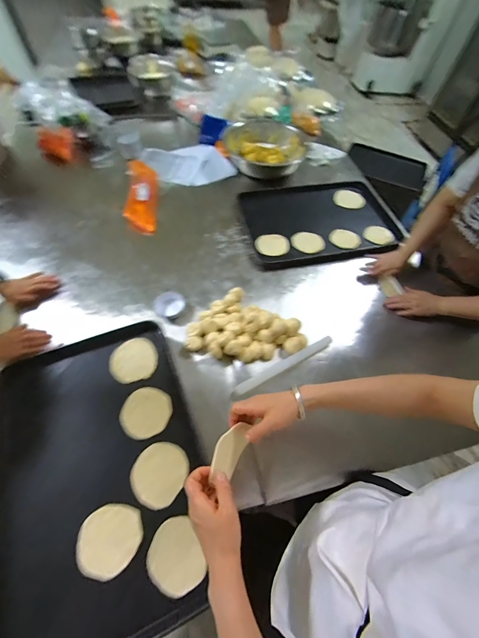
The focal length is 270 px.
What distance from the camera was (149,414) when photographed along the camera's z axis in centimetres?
62.8

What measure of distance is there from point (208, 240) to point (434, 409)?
32.16 inches

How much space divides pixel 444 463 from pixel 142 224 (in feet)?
3.67

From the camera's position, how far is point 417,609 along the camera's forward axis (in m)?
0.21

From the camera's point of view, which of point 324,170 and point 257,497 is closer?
point 257,497

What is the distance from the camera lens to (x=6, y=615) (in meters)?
0.44

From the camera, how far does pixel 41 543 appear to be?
1.705 feet

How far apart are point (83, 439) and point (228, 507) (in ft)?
1.46

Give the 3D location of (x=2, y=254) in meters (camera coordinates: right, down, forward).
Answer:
(-0.813, -0.222, 0.927)

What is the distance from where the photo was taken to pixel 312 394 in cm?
46.2

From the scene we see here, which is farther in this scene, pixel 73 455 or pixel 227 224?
pixel 227 224

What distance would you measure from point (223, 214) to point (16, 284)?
2.313 ft

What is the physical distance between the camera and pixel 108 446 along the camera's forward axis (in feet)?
2.17

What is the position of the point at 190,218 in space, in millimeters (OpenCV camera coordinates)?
(-183, -377, 1018)

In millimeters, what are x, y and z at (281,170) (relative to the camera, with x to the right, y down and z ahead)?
(178, -629, 1147)

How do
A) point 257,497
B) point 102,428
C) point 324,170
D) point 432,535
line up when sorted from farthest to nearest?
point 324,170 > point 102,428 > point 257,497 > point 432,535

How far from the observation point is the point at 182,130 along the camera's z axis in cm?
143.1

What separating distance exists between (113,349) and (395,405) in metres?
0.65

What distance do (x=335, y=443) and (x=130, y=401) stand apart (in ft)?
2.05

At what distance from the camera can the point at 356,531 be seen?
43.3cm

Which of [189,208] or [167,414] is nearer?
[167,414]

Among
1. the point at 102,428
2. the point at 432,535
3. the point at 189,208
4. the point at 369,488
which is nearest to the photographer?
the point at 432,535

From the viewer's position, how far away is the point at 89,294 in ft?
2.78
